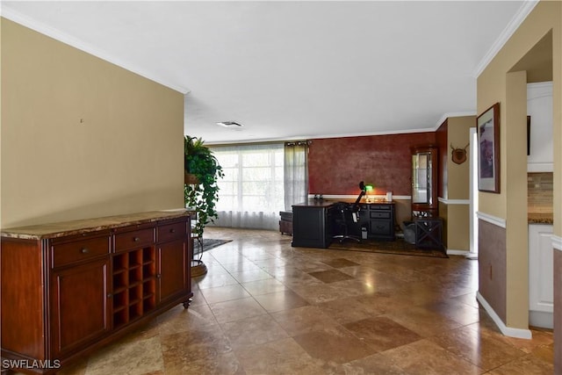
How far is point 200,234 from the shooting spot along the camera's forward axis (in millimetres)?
4129

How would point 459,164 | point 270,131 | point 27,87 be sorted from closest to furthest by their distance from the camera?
1. point 27,87
2. point 459,164
3. point 270,131

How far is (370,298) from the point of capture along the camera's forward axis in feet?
10.9

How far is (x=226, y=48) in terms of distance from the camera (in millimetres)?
2709

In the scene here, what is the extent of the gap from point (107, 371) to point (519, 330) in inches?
122

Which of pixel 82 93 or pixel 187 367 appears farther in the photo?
pixel 82 93

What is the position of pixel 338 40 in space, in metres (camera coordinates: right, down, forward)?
(0.48, -1.23, 2.57)

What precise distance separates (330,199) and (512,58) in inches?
211

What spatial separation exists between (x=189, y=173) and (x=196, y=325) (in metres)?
1.91

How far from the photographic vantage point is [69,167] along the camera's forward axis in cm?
246

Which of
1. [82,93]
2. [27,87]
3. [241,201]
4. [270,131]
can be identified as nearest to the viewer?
[27,87]

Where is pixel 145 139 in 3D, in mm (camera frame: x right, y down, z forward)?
(-1424, -507, 3213)

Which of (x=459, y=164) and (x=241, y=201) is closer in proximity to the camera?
(x=459, y=164)

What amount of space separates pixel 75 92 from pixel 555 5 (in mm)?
3366

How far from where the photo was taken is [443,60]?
300 centimetres

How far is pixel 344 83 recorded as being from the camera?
12.1 feet

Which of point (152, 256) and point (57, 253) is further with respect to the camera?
point (152, 256)

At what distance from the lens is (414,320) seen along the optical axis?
9.08ft

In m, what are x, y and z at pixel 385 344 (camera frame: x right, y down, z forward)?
(0.81, 1.21, 2.37)

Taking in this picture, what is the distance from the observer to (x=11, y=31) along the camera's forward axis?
2098 millimetres

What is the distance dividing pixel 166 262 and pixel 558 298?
2799 millimetres

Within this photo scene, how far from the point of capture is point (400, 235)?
6816 millimetres

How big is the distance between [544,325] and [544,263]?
558 mm
